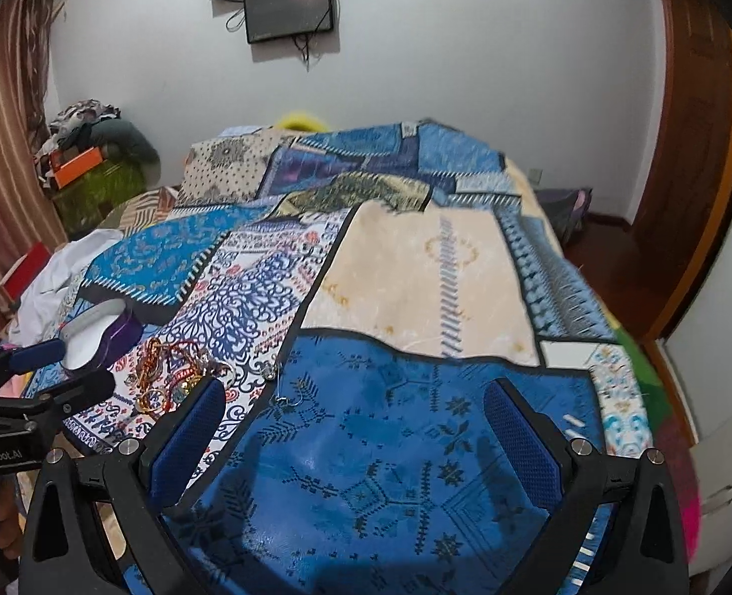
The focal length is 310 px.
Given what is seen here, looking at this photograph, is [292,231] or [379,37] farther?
[379,37]

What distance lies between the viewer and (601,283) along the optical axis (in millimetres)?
1216

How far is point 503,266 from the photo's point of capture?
273 millimetres

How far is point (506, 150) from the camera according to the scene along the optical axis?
136.3cm

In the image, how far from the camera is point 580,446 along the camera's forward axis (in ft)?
0.213

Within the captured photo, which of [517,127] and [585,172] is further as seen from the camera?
[585,172]

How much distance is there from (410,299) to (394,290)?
15mm

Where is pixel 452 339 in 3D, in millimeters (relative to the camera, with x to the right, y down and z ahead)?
(58, 29, 202)

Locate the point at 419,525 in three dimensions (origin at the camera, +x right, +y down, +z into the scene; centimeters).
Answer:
(2.3, 9.1, 9.8)

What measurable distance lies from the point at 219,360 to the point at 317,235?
5.85 inches

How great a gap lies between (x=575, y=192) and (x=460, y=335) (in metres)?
1.534

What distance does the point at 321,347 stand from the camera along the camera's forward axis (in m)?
0.183

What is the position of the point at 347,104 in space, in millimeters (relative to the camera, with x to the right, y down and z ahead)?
(-80, -911, 1256)

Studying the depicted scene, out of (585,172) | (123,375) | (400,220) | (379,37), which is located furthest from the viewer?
(585,172)

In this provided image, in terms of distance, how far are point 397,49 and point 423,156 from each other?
88.9 centimetres

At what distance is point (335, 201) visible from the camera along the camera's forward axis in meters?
0.450

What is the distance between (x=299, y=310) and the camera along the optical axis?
0.211 meters

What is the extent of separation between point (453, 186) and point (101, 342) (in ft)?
1.933

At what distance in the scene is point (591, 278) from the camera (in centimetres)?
124.0

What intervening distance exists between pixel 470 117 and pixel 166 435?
1.614 metres

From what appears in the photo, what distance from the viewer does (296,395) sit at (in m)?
0.157

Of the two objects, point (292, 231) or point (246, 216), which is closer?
point (292, 231)

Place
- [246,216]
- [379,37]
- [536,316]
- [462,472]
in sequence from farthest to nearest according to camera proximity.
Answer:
1. [379,37]
2. [246,216]
3. [536,316]
4. [462,472]
